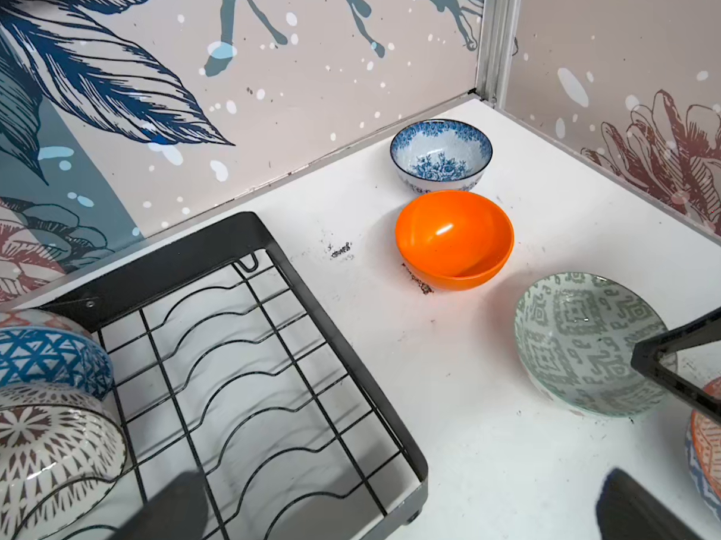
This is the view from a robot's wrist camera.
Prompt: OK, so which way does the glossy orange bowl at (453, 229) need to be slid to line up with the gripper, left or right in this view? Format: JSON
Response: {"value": "left"}

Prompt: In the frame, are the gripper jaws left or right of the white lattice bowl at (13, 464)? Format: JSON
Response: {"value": "right"}

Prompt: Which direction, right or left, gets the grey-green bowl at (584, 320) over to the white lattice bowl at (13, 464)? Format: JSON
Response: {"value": "left"}

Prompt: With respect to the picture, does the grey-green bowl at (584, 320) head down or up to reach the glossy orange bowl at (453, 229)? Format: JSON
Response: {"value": "up"}

